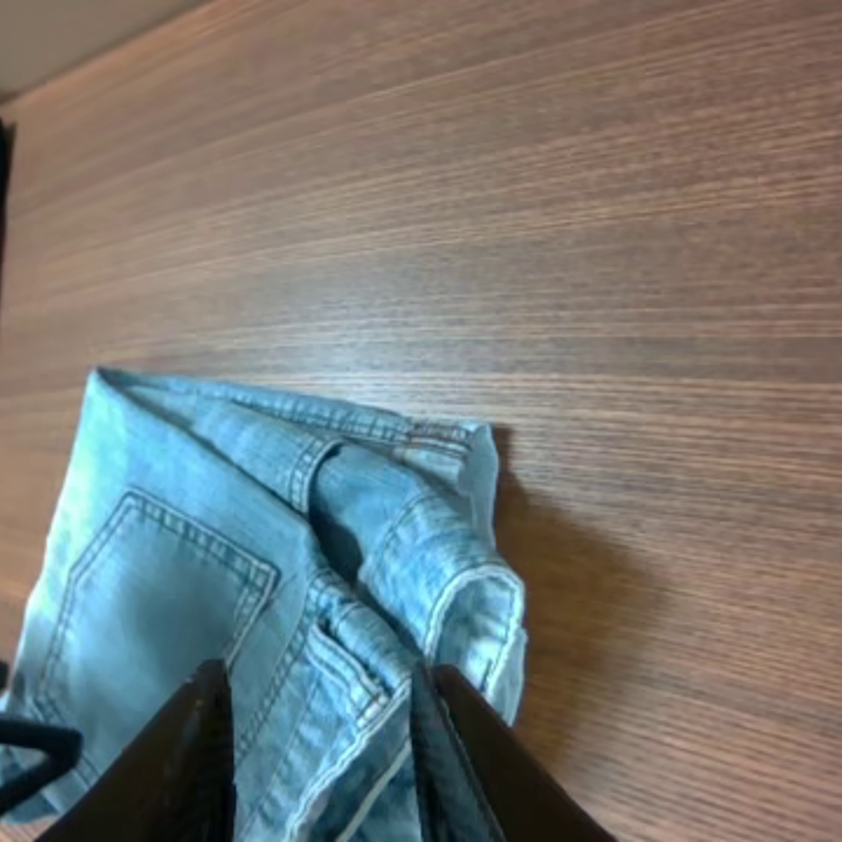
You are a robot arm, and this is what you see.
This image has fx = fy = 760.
The denim at (270, 546): how far in front of the fingers, along the direction the hand points, in centimetres? Answer: 17.4
Give the lateral move that would center the gripper on the denim at (270, 546). Measure in centimetres. Answer: left: 2.8
